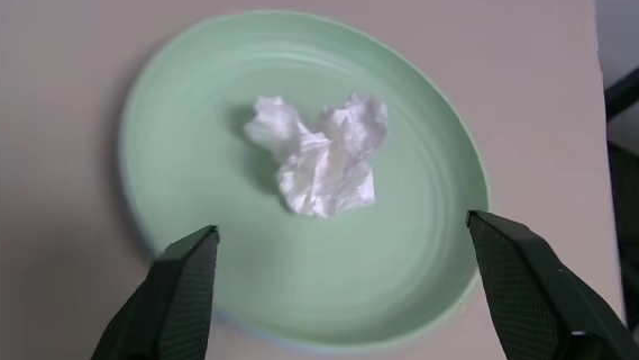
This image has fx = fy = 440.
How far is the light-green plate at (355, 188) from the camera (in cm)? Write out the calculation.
Real size ≈ 19.3 cm
Opposite edges: (119, 150), (486, 209)
Size in the image = sqrt((486 - 119)^2 + (209 - 150)^2) = 372 px
Depth = focal length * real size / size in the image = 440 * 19.3 / 372 = 22.8 cm
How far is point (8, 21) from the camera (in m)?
0.22
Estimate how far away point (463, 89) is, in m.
0.32
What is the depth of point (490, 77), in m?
0.34
